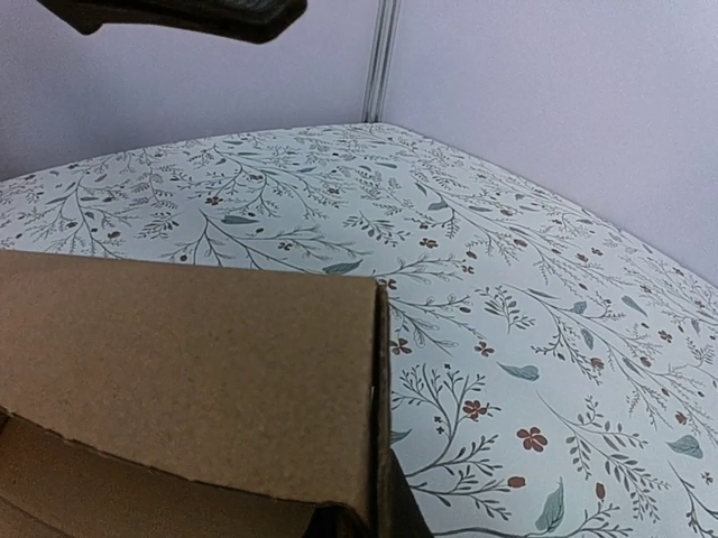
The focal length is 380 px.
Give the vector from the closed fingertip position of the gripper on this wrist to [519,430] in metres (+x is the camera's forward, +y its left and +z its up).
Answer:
(0.084, -0.082, -0.034)

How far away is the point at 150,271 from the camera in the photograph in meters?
0.074

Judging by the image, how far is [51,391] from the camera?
0.045 meters

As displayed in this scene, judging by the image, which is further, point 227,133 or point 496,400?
point 227,133

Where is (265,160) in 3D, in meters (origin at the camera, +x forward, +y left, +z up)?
(0.462, 0.121, 0.134)

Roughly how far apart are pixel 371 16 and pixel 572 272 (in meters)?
0.630

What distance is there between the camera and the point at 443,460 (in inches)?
6.29

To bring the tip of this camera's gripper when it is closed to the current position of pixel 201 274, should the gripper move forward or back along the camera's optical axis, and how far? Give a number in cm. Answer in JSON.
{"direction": "back", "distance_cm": 2.0}

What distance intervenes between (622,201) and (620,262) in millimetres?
152

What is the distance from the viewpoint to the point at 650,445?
0.546 feet

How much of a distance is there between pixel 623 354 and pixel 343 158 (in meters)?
0.407

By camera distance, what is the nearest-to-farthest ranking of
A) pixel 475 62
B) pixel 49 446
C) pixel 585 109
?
1. pixel 49 446
2. pixel 585 109
3. pixel 475 62

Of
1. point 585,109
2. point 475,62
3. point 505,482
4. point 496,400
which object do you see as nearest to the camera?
point 505,482

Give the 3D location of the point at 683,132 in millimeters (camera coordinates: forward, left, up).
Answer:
(359, -427, 177)

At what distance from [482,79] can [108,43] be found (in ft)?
1.935

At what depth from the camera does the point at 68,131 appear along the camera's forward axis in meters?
0.407

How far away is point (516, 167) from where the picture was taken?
581mm

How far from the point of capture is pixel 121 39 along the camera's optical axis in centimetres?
40.0

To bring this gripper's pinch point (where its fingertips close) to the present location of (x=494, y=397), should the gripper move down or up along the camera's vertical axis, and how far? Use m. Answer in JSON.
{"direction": "down", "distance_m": 0.020}

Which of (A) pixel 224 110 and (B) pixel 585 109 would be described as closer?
(B) pixel 585 109

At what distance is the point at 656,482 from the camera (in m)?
0.144

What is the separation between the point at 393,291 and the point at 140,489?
199 mm

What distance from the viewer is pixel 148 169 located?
1.322ft

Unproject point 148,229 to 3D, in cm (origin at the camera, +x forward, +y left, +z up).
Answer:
(29.2, 18.1, 3.2)

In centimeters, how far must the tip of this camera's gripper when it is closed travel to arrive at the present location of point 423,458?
8.0

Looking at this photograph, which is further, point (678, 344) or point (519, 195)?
point (519, 195)

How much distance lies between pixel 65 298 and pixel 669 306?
0.449 meters
